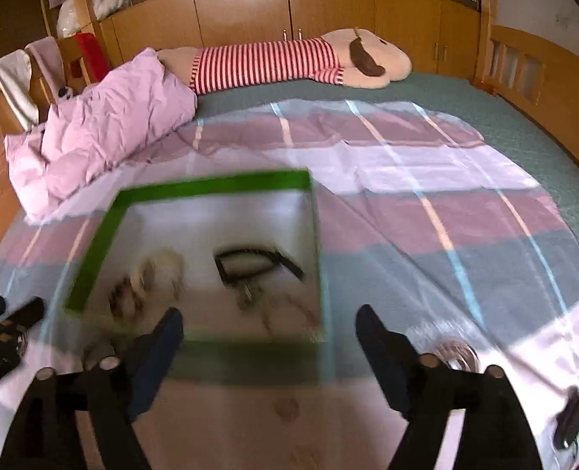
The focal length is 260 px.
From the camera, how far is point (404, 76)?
2.631 ft

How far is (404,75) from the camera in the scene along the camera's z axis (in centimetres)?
79.4

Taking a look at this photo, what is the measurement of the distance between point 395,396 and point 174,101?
2.282 feet

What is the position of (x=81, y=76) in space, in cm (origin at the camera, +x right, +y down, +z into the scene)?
(-84.8, -67.8, 65.9)

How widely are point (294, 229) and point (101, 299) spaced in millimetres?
279

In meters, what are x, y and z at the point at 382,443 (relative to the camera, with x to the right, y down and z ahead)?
(0.091, 0.192, 0.171)

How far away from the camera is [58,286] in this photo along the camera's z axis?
0.960 ft

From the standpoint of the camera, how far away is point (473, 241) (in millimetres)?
316

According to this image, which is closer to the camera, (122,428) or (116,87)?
(122,428)

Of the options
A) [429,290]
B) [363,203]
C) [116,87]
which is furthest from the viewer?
[116,87]

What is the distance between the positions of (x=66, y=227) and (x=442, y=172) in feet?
2.478

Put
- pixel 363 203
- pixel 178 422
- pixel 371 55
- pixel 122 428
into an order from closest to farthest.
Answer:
pixel 122 428
pixel 178 422
pixel 363 203
pixel 371 55

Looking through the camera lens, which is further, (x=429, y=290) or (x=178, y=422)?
(x=429, y=290)

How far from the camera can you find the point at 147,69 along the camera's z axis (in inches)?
20.73

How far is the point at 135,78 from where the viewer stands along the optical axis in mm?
512

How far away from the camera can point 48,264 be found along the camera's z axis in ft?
1.061

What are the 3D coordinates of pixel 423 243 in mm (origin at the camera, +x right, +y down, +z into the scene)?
(183, 11, 320)

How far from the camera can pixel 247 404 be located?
207mm

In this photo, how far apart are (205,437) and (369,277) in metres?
0.250

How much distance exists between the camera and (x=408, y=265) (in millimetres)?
275

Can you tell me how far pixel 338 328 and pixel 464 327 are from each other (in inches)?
6.00

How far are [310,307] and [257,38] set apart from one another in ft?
3.640

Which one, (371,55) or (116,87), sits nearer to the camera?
(116,87)
